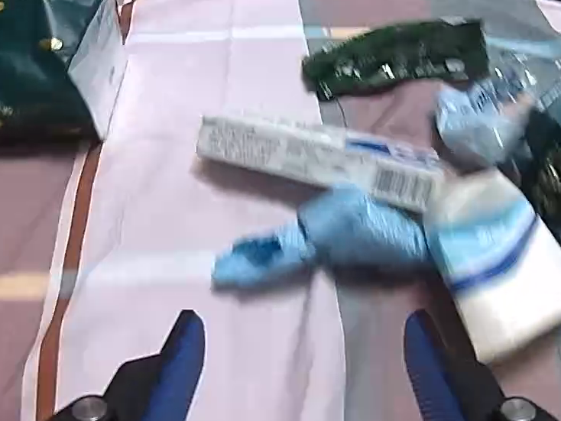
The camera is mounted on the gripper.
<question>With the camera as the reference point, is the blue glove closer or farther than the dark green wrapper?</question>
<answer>Closer</answer>
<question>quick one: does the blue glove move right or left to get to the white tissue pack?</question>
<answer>Right</answer>
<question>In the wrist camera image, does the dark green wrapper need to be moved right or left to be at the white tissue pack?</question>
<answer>Right</answer>
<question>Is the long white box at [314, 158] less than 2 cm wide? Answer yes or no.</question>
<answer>No</answer>
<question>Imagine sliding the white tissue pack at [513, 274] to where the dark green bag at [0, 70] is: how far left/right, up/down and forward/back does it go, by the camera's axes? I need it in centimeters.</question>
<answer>Left: 28.6 cm, up: 11.5 cm, forward: 2.9 cm</answer>
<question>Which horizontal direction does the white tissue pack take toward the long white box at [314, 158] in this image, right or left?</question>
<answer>Left</answer>
